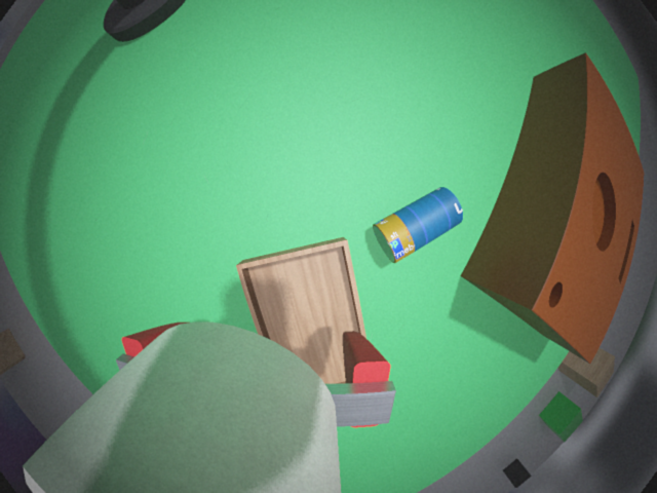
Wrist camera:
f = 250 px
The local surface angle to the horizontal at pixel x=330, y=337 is 0 deg.
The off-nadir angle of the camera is 10 deg.
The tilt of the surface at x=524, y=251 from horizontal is 90 deg.
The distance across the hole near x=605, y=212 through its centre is 2 inches.
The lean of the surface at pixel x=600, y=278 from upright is 90 deg.
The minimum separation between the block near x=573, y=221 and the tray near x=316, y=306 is 3 inches.
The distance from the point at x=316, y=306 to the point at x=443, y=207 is 4 inches.
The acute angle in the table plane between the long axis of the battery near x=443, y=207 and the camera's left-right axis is 29 deg.
